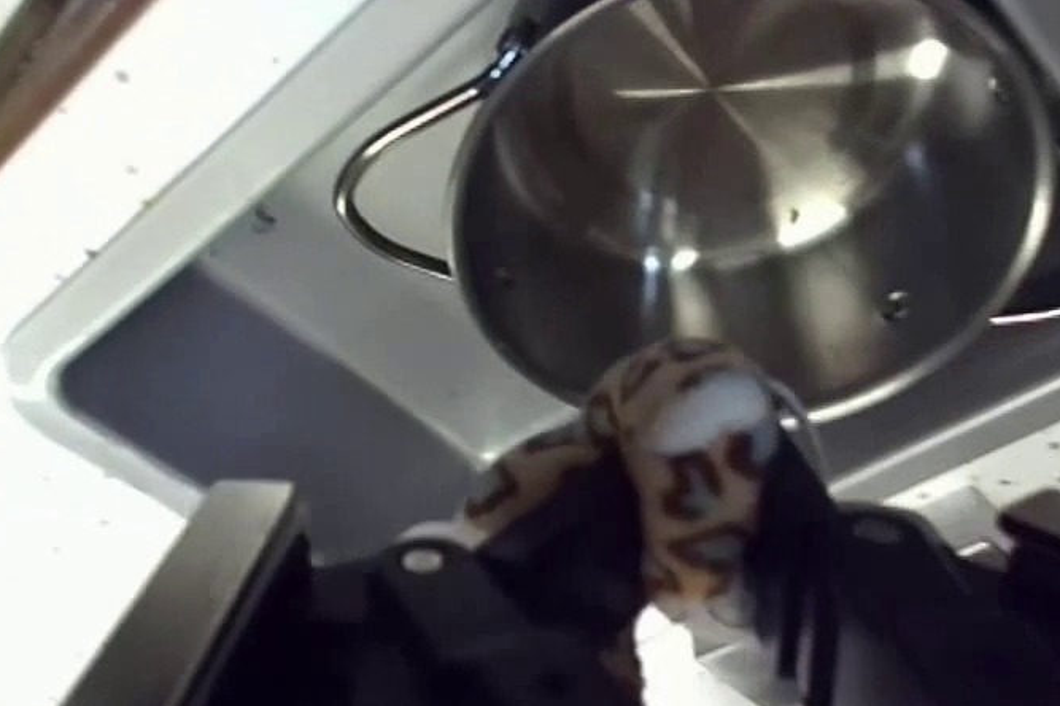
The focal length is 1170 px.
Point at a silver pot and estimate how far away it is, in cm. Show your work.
Location: (744, 148)
Edge pixels: (358, 150), (1051, 204)
Size in pixels = √((1051 - 358)² + (204 - 150)²) = 695 px
True size ≈ 14.4 cm
Depth = focal length × true size / size in pixels = 1170 × 14.4 / 695 = 24.2 cm
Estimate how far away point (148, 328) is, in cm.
31.9
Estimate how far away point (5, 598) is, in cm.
36.9
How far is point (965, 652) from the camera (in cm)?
10.0
